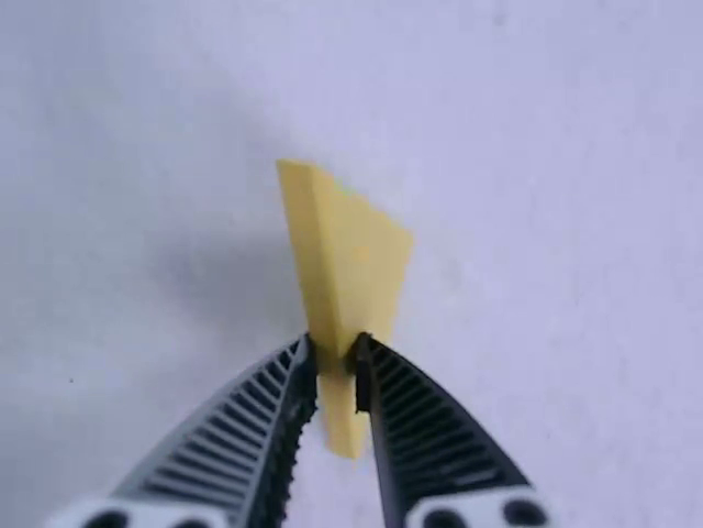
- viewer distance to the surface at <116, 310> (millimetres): 136
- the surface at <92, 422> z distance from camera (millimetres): 137
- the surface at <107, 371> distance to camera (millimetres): 136
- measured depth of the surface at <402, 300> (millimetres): 137
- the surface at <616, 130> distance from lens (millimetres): 137
